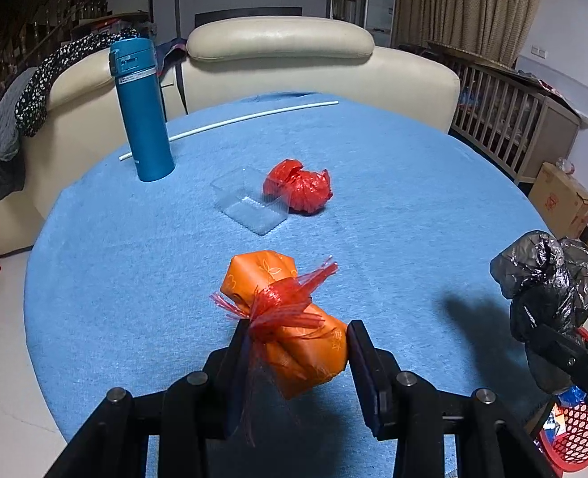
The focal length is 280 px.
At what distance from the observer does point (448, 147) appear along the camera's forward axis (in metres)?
0.525

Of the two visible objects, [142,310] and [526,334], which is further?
[142,310]

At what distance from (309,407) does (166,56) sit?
82.7 centimetres

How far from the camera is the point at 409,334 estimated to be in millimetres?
209

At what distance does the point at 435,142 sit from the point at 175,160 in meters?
0.537

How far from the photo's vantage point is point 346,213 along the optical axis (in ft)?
1.069

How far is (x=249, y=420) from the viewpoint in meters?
0.157

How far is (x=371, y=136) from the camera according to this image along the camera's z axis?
519 millimetres

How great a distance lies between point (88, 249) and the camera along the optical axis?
0.898ft

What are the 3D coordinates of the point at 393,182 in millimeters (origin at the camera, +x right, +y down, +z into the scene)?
(147, -85, 385)

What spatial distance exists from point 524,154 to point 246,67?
1.819m

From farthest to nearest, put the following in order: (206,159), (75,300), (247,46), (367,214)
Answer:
(247,46), (206,159), (367,214), (75,300)

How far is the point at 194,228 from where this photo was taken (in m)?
0.302

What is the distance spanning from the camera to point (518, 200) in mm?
385

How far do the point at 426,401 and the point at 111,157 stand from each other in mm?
628

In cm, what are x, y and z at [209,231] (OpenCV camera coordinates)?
(-9.5, -0.9, 29.9)

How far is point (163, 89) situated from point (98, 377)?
0.756m

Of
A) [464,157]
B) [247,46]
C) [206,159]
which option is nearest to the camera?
[206,159]

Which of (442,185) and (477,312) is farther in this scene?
(442,185)

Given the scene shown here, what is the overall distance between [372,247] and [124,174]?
41.8 cm

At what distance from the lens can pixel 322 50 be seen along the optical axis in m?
0.621

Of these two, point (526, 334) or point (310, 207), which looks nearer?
point (526, 334)

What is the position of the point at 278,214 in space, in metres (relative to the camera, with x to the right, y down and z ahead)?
(-0.018, -0.029, 0.321)
